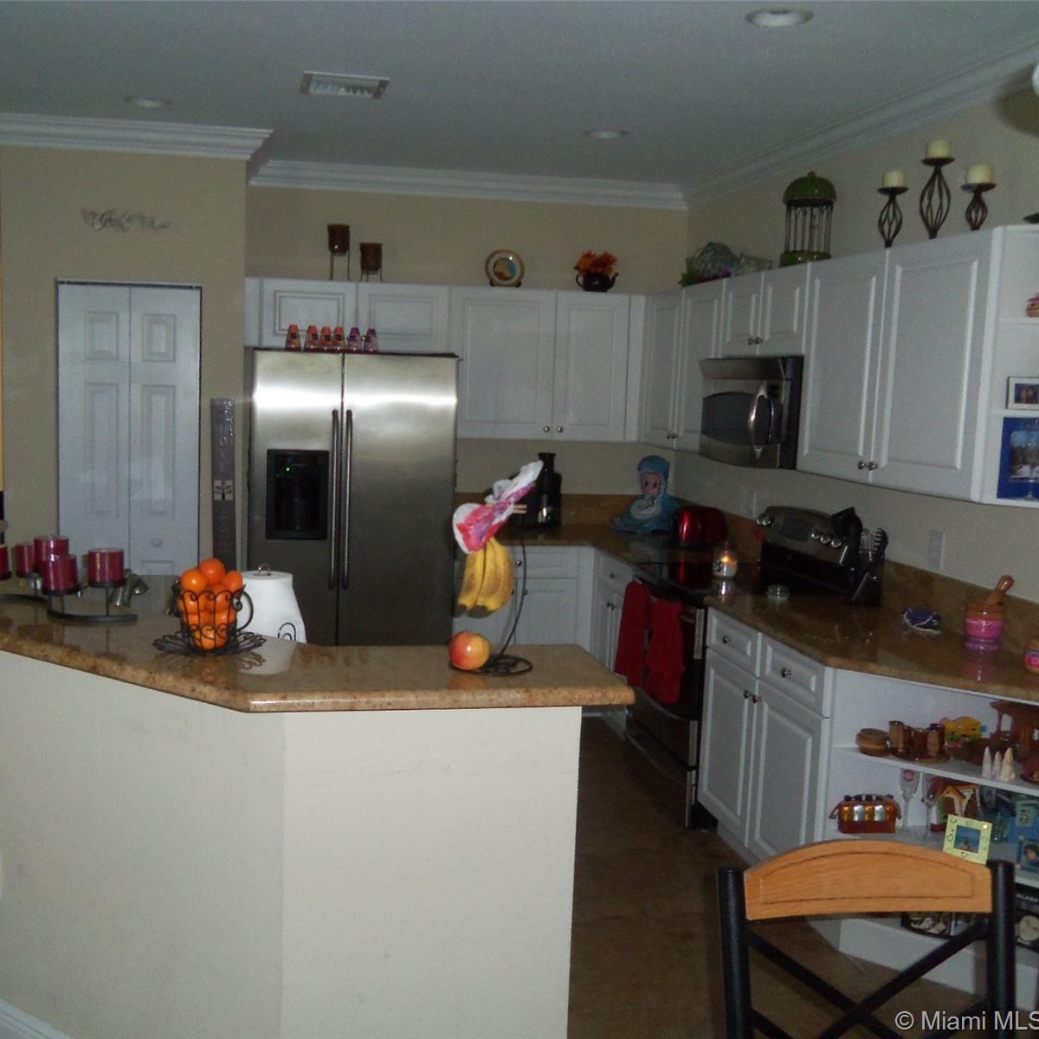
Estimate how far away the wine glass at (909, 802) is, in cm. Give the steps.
Endpoints: (908, 768), (912, 828)
Real span ≈ 18.0 cm
Span in the image = √((912 - 908)² + (828 - 768)²) = 60 px
Focal length ≈ 1120 px
Distance = focal length · real span / span in the image = 1120 · 18.0 / 60 = 336.0 cm
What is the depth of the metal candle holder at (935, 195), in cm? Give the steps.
Endpoints: (937, 139), (933, 239)
Real span ≈ 31.3 cm
Span in the image = √((937 - 933)² + (239 - 139)²) = 100 px
Distance = focal length · real span / span in the image = 1120 · 31.3 / 100 = 350.6 cm
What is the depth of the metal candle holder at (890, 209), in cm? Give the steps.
Endpoints: (898, 170), (885, 248)
Real span ≈ 26.7 cm
Span in the image = √((898 - 885)² + (248 - 170)²) = 79 px
Distance = focal length · real span / span in the image = 1120 · 26.7 / 79 = 378.5 cm
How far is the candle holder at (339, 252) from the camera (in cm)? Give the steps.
Endpoints: (334, 223), (335, 279)
Real span ≈ 27.9 cm
Span in the image = √((335 - 334)² + (279 - 223)²) = 56 px
Distance = focal length · real span / span in the image = 1120 · 27.9 / 56 = 558.0 cm
